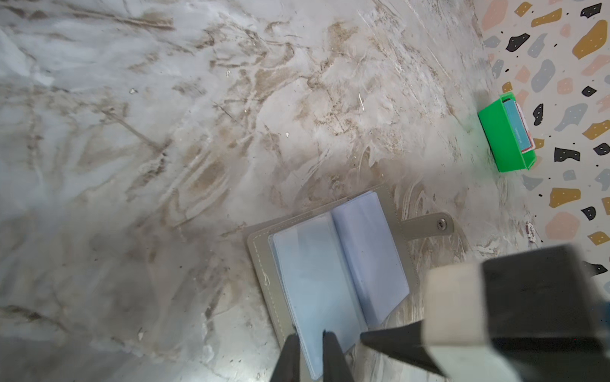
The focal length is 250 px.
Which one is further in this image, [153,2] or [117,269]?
[153,2]

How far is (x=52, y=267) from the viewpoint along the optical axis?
0.383 feet

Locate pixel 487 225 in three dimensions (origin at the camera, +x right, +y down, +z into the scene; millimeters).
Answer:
(282, 51, 384)

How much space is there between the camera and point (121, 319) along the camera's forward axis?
0.125 meters

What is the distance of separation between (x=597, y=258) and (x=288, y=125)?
71.2cm

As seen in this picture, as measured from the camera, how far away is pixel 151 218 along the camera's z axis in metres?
0.143

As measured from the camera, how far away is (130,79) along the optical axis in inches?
6.11

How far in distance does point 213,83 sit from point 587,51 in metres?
0.745

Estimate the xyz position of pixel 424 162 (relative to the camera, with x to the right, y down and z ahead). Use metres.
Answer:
(0.152, -0.032, 0.320)

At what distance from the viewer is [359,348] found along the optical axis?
0.198 metres

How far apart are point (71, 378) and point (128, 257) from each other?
51 millimetres

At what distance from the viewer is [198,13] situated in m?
0.192

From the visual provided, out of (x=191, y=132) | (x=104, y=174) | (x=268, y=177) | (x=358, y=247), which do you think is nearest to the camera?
(x=104, y=174)

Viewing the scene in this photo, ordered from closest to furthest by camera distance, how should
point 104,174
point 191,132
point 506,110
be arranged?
point 104,174 < point 191,132 < point 506,110

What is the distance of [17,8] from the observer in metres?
0.135

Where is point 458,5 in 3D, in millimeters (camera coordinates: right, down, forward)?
(321, -360, 544)

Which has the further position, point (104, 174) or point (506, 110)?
point (506, 110)

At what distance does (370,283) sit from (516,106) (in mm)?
466

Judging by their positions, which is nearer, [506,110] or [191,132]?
[191,132]

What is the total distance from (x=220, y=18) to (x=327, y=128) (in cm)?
11.4

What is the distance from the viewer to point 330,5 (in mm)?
285

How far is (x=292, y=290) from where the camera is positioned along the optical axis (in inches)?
6.80

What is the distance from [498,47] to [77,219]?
846mm
